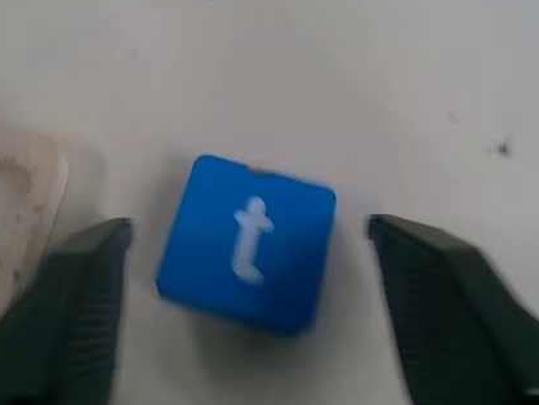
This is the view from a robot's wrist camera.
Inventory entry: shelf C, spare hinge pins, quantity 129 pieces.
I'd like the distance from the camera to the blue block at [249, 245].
10.0 centimeters.
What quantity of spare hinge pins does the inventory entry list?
129 pieces
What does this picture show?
It shows a blue block with a white mark on a pale surface, seen between two dark gripper fingers.
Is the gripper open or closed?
The gripper is open.
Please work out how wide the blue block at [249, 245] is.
3.1 centimeters.
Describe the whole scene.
A blue, roughly square block with a white figure-like mark on top sits on a pale, slightly marked surface. Two dark gripper fingers reach in from the bottom corners, one on each side of the block. Part of a pale object with a rounded corner shows at the left edge.
